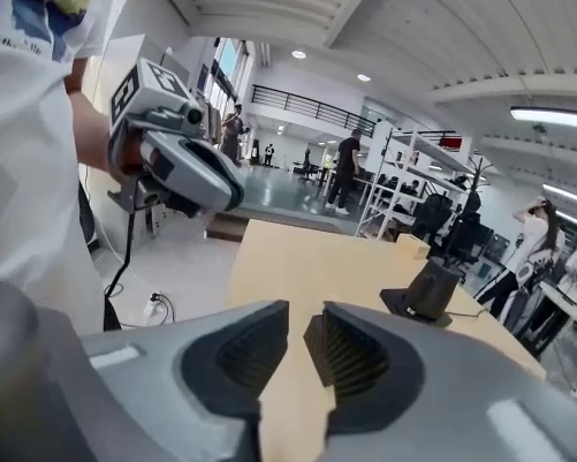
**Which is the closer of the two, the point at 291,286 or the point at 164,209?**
Comparing how far the point at 291,286 and the point at 164,209 are from the camera, the nearer is the point at 291,286.

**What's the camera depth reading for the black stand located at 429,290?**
The depth at the black stand located at 429,290 is 36 centimeters.

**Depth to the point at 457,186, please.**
In this image, the depth of the point at 457,186 is roughly 226 centimeters.

